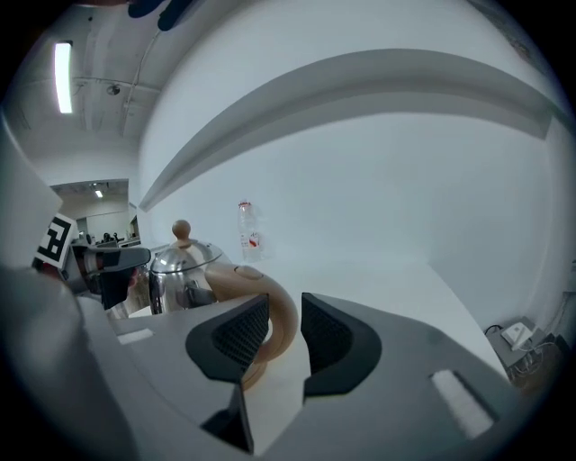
depth to pixel (301, 125): 48.1 centimetres
pixel (364, 166) camera range: 41.5 centimetres
nearer to lens (pixel (317, 122) / pixel (254, 209)): Pixel (317, 122)
depth of pixel (221, 241): 83.6 centimetres
distance camera to pixel (224, 177): 72.8 centimetres
camera range to pixel (355, 110): 37.8 centimetres
